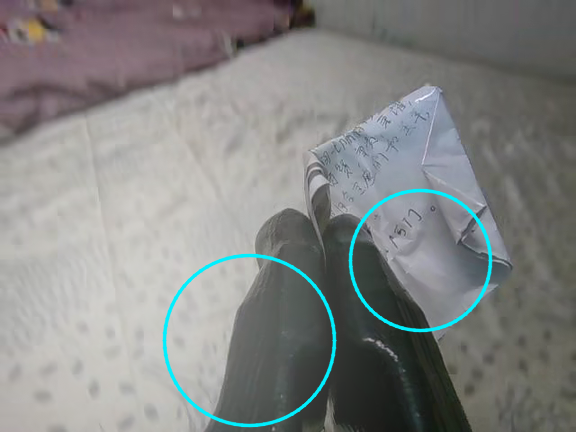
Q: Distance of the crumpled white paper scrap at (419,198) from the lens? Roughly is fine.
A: roughly 0.12 m
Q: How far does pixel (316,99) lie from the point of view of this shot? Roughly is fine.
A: roughly 0.63 m
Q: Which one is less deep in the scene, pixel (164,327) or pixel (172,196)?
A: pixel (164,327)
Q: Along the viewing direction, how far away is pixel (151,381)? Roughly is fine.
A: roughly 0.20 m
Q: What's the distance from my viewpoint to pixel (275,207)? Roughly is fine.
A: roughly 0.35 m
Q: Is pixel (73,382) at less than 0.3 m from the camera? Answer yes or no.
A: yes
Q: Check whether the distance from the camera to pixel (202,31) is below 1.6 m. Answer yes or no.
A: yes
